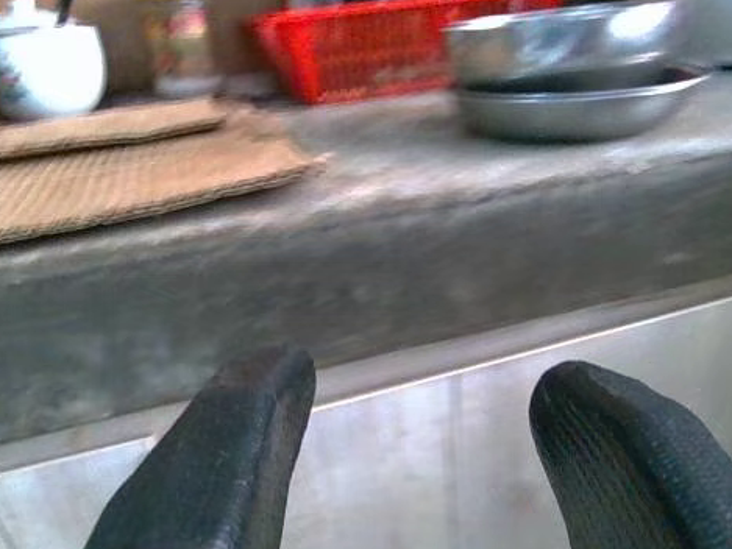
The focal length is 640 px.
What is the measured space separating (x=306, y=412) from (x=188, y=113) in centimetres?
47.7

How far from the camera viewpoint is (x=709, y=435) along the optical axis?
2.78 inches

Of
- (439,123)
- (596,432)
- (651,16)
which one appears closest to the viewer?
(596,432)

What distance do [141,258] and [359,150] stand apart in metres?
0.180

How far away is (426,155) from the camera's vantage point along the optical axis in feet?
1.224

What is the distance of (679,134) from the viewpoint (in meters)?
0.358

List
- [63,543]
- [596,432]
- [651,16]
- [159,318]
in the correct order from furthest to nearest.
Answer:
[651,16]
[63,543]
[159,318]
[596,432]

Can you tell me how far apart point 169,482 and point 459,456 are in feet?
1.010

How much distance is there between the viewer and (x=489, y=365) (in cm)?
33.3

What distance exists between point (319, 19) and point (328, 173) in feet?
0.861

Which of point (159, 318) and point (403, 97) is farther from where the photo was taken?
point (403, 97)

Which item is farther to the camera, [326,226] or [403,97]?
[403,97]

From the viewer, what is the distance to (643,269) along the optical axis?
1.117 ft

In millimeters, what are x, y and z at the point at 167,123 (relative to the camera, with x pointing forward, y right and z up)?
(493, -151, 115)

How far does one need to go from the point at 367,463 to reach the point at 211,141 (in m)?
0.251

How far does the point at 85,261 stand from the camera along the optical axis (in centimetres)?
26.6

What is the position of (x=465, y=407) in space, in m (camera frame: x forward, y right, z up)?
(0.339, 0.054, -0.072)

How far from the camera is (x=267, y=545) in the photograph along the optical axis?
0.229ft

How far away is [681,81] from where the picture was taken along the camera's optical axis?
1.212 feet

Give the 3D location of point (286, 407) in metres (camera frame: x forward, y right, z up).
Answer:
(0.084, -0.011, -0.018)

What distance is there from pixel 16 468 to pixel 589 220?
29.7cm

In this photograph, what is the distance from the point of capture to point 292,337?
0.296 m

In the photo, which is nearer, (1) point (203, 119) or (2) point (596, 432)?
(2) point (596, 432)
